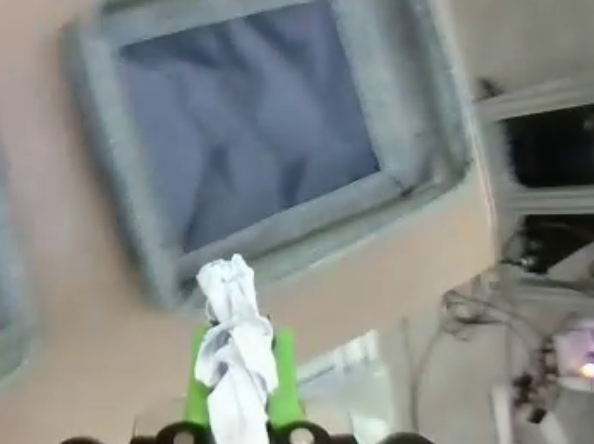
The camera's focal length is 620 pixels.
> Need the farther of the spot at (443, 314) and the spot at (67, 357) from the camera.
spot at (443, 314)
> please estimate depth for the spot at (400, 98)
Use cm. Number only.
54.6
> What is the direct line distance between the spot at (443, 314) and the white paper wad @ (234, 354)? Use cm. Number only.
175.7
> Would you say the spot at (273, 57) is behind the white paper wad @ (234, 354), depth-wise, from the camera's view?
Yep.
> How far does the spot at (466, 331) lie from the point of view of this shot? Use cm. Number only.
186.9
